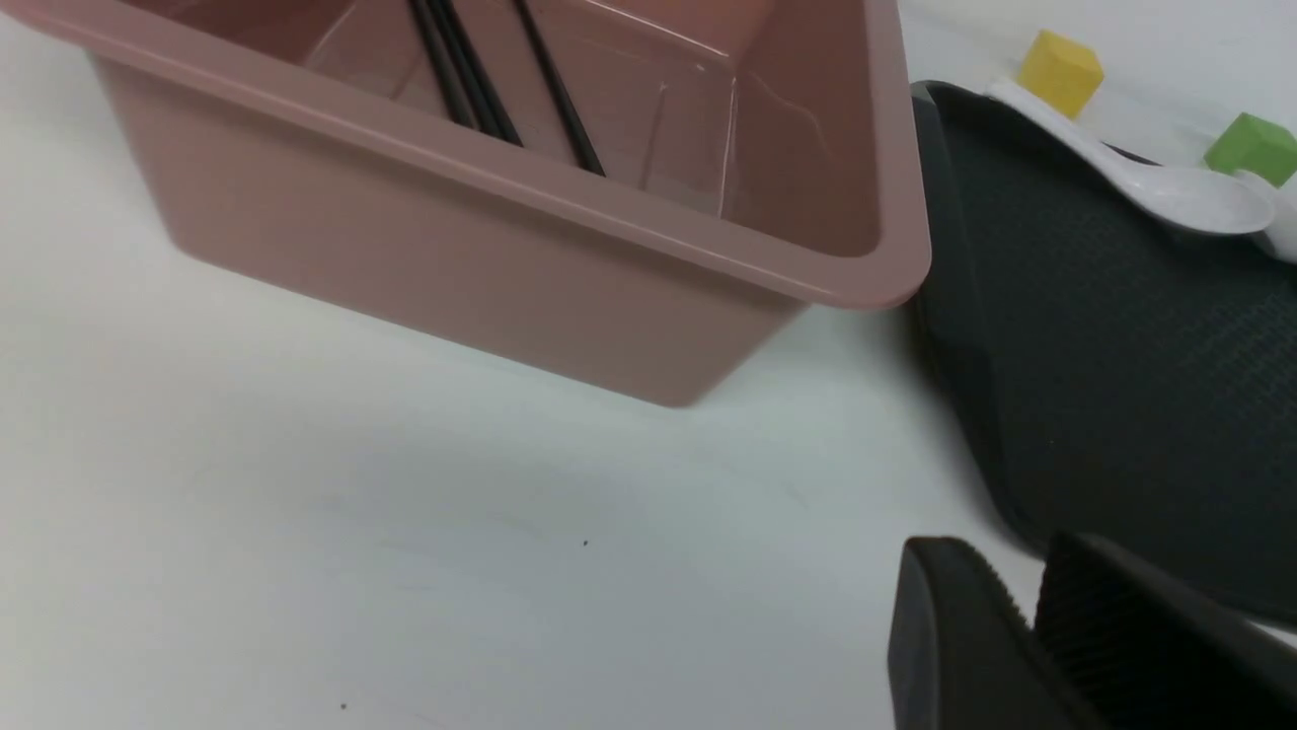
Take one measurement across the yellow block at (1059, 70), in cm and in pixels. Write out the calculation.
Actual span ≈ 4.4 cm
Opposite edges: (1029, 50), (1094, 94)
Span in the image = sqrt((1094 - 1029)^2 + (94 - 50)^2) = 78 px
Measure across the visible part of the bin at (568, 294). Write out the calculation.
Actual span ≈ 20.1 cm
Opposite edges: (155, 203), (923, 203)
Span in the image = 923 - 155 = 768 px
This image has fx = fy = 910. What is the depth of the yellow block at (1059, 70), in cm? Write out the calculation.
Distance = focal length * actual span / span in the image = 910 * 4.4 / 78 = 51.3 cm
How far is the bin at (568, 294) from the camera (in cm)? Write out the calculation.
Distance = focal length * actual span / span in the image = 910 * 20.1 / 768 = 23.8 cm
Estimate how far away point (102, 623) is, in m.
0.195
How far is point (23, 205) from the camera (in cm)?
25.5
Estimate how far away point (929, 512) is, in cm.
29.9
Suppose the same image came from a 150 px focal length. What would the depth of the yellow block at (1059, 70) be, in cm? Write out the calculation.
Distance = focal length * actual span / span in the image = 150 * 4.4 / 78 = 8.5 cm
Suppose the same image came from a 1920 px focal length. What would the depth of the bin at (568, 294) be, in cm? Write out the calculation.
Distance = focal length * actual span / span in the image = 1920 * 20.1 / 768 = 50.2 cm
